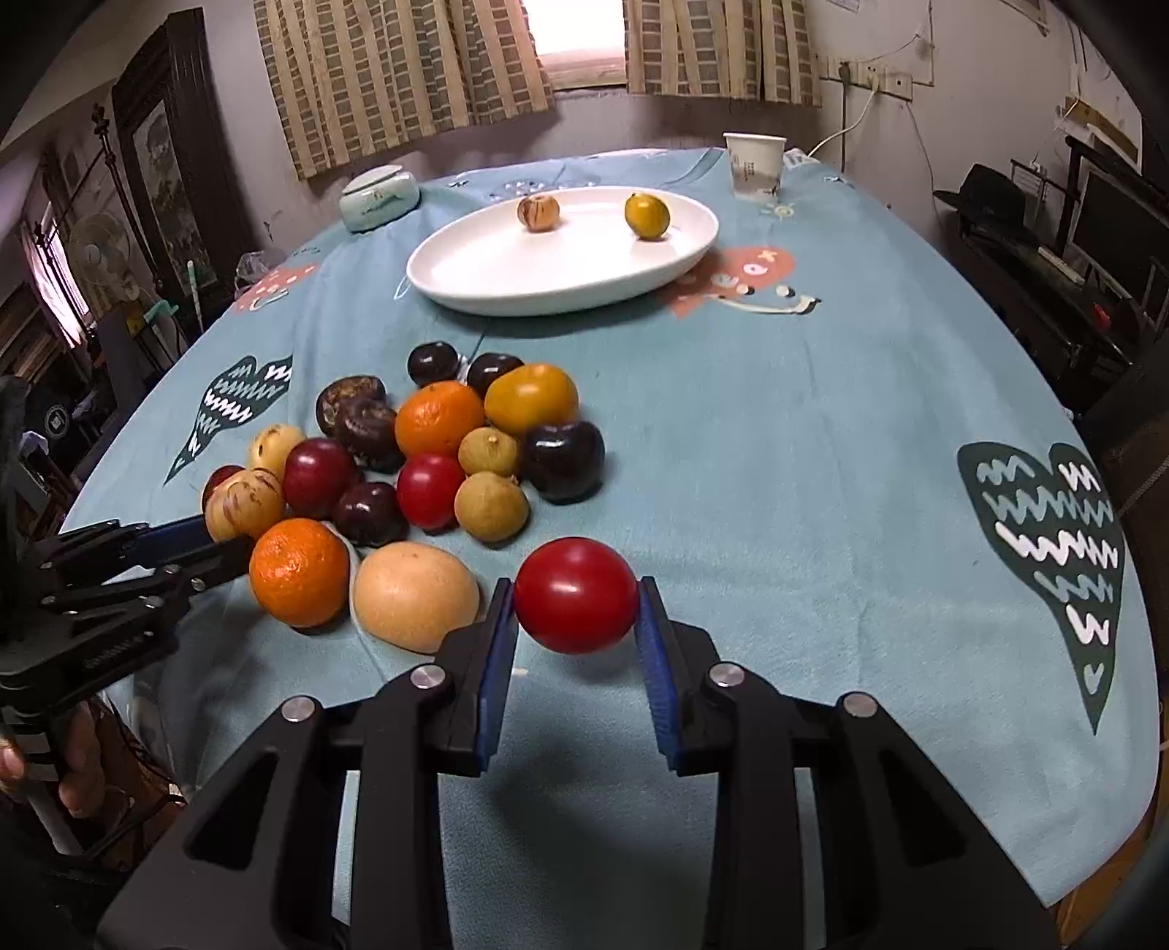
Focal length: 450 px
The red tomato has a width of 3.1cm.
